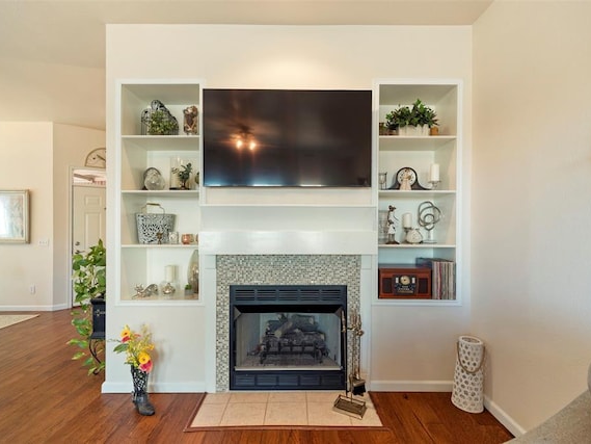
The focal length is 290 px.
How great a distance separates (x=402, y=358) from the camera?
2218 mm

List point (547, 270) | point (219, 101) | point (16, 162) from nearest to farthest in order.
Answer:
point (547, 270) < point (219, 101) < point (16, 162)

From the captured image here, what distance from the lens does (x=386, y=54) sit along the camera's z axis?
87.2 inches

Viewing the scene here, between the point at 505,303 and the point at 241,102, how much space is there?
2218 mm

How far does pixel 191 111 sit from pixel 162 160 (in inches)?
20.9

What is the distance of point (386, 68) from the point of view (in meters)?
2.22

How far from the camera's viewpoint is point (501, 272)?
1.90 metres

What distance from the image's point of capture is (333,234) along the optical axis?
2117 millimetres

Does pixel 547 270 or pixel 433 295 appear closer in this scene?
pixel 547 270

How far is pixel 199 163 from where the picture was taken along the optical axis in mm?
2276

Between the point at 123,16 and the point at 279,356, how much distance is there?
2759mm

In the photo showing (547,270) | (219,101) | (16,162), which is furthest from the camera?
(16,162)

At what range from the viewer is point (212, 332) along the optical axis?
220cm

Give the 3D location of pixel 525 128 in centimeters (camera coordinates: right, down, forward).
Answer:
(134, -54, 171)

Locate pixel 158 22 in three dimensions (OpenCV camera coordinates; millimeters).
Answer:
(-1012, -1470, 2162)

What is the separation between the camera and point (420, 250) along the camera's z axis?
8.26 feet

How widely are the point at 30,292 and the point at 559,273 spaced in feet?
19.6

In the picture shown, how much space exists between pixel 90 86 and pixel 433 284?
3933 millimetres

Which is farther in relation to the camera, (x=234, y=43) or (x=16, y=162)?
(x=16, y=162)

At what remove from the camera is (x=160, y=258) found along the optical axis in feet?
8.21

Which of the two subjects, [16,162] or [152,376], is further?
[16,162]

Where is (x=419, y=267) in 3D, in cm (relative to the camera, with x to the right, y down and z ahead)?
(99, 36, 234)

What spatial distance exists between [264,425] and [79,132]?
4.90 metres
